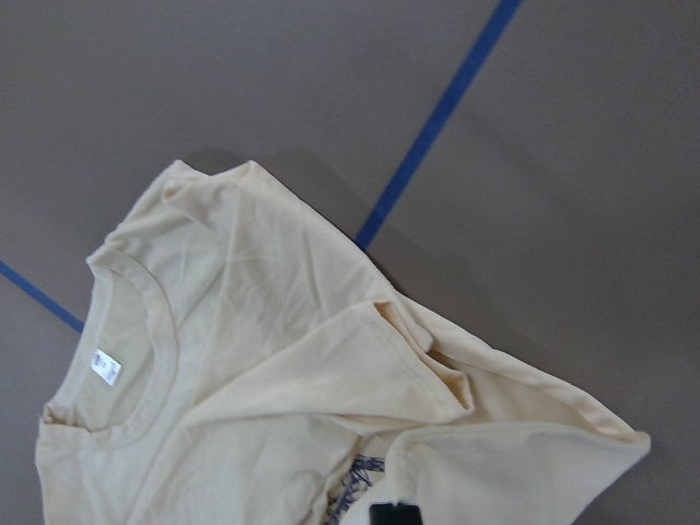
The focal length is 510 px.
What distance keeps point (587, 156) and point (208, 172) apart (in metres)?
0.234

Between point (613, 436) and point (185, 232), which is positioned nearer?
point (613, 436)

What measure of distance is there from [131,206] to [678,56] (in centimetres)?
34.6

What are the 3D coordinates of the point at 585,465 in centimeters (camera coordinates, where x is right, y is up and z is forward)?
(13.3, -11.6, 28.7)

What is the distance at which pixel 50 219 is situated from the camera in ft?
1.256

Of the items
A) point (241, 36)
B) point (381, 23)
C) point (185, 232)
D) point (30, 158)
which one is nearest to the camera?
point (381, 23)

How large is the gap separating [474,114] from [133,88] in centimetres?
22.5

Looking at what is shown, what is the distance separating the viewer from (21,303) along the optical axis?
0.410 meters

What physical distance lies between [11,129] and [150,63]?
0.131 metres

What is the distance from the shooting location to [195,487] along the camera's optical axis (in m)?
0.394

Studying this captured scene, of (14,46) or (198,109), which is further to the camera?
(14,46)

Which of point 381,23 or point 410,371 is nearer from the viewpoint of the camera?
point 381,23

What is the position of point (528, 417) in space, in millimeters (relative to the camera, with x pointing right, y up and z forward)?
(110, -97, 315)

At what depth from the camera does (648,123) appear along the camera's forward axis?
10.45 inches

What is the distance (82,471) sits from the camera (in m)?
0.431

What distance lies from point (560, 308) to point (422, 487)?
0.433 ft

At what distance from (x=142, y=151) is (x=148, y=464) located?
24.6 cm

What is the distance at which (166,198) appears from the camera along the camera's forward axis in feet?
1.084

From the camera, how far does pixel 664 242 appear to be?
0.276m

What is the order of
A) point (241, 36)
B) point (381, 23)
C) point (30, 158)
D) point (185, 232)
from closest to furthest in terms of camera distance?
1. point (381, 23)
2. point (241, 36)
3. point (185, 232)
4. point (30, 158)

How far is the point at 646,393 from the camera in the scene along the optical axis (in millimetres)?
295

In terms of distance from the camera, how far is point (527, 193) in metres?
0.289

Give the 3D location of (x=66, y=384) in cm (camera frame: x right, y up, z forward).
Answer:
(-23.4, -10.2, 41.5)
